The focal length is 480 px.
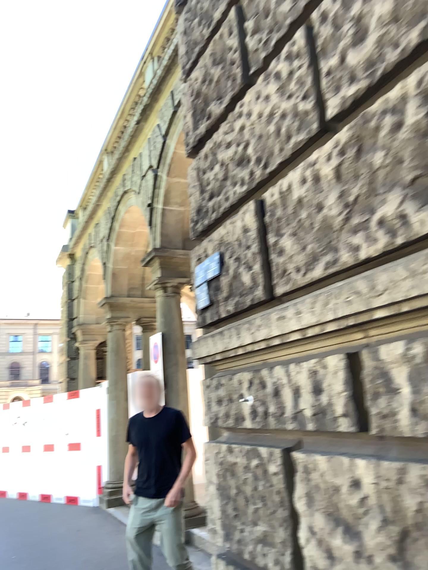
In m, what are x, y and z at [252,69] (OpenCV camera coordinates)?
(0.16, -0.95, 2.11)

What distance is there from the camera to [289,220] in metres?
1.81

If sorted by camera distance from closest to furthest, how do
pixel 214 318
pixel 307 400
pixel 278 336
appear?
pixel 307 400
pixel 278 336
pixel 214 318

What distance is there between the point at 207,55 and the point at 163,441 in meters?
2.63

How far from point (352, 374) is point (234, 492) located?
0.97 m

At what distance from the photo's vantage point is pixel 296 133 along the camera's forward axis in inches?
70.7

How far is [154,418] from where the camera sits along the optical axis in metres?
3.64

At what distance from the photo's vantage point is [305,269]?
1703 millimetres

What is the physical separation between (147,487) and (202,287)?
201 centimetres

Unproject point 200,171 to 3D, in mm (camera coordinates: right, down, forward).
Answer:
(-76, -598, 2541)

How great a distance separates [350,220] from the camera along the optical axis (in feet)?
4.91

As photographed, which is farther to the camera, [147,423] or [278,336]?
[147,423]

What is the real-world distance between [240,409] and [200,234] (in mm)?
983

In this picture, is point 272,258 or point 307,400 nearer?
point 307,400

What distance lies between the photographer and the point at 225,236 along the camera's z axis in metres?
2.29

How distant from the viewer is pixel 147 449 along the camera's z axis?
3.65m

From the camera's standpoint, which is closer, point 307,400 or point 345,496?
point 345,496

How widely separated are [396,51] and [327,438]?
1.22 meters

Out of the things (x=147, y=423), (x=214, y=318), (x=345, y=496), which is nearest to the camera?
(x=345, y=496)

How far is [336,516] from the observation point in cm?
148

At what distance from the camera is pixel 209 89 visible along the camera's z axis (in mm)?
2494

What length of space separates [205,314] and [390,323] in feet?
3.71

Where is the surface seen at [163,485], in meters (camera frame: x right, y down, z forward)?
(-0.39, 1.51, 3.56)
